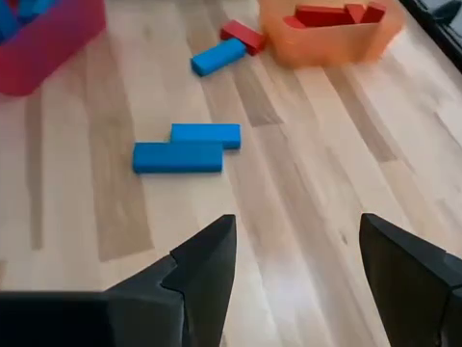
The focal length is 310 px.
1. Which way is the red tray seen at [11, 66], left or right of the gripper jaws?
The side of the gripper that the red tray seen at [11, 66] is on is the left.
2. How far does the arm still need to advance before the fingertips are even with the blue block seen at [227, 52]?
To be level with the blue block seen at [227, 52], the gripper must still advance 350 mm.
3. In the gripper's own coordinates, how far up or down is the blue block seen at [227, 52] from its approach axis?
In the tool frame, the up-or-down offset from the tool line to the blue block seen at [227, 52] is 64 mm up.
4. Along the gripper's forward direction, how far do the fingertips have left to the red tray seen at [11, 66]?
Counting only the direction the gripper points, the red tray seen at [11, 66] is ahead of the jaw tips by 234 mm.
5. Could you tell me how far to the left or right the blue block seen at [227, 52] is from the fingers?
The side offset from the fingertips to the blue block seen at [227, 52] works out to 65 mm to the left.
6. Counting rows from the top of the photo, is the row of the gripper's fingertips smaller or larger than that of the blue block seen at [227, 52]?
The row number is larger for the gripper's fingertips.
